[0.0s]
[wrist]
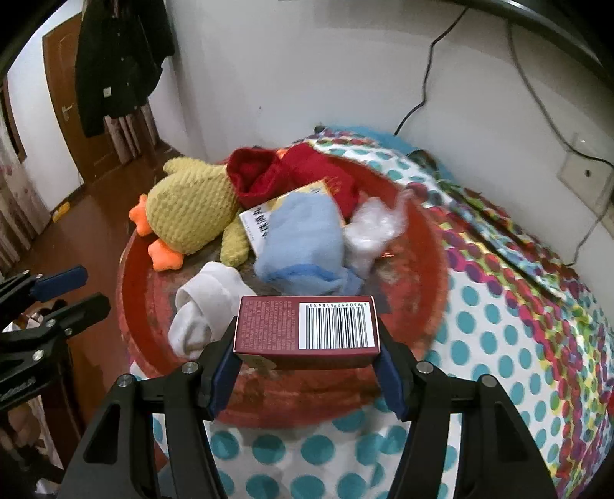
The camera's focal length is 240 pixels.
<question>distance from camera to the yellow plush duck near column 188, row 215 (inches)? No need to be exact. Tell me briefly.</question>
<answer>8 in or so.</answer>
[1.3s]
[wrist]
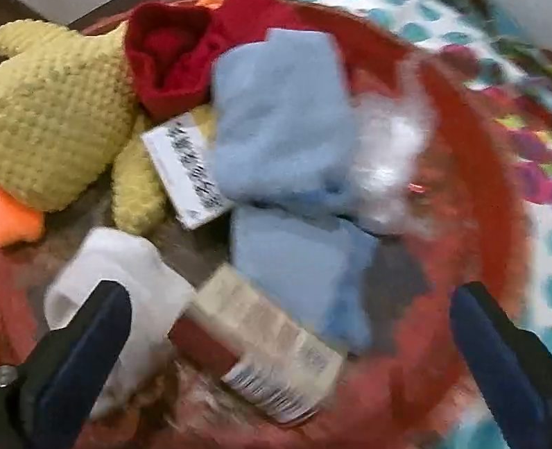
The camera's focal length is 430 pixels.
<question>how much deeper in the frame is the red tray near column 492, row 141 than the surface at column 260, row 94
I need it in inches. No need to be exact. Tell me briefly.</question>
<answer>Approximately 2 in.</answer>
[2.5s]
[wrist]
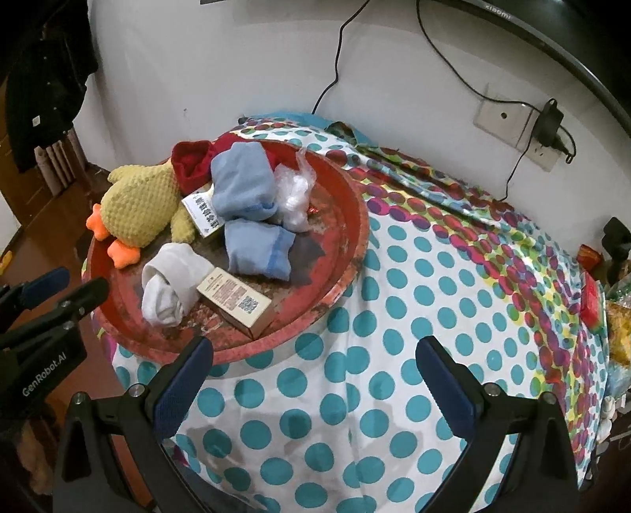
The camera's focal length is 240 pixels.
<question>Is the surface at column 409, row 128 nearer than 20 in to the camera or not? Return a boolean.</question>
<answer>True</answer>
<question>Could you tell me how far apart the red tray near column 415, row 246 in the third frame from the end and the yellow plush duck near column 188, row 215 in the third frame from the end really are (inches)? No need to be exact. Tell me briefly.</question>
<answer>roughly 9 in</answer>
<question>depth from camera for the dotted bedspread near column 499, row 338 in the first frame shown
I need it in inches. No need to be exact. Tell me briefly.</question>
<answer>I'd say 7 in.</answer>
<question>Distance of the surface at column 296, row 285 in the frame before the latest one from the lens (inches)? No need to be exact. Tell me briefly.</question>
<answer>Its depth is about 7 in.</answer>
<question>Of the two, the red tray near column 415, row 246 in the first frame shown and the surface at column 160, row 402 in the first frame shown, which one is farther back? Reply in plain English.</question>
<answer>the red tray near column 415, row 246 in the first frame shown</answer>
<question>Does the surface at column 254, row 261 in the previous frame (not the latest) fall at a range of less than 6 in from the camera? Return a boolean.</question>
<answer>False</answer>
